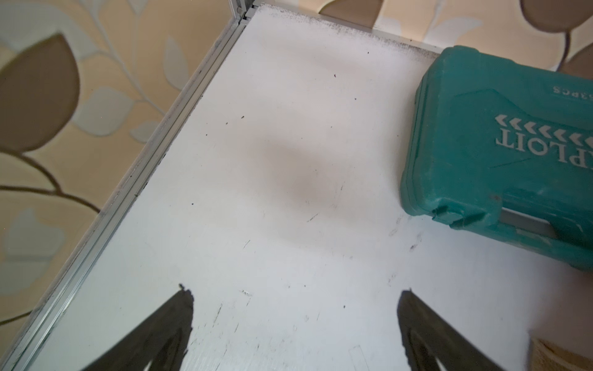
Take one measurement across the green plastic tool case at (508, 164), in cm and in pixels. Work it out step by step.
Actual size ≈ 18.1 cm
Endpoints: (489, 236), (535, 68)
Apparent size = √((535 − 489)² + (236 − 68)²) = 174 px
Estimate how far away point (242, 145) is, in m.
0.27
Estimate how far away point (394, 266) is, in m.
0.22
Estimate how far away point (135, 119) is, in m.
0.28
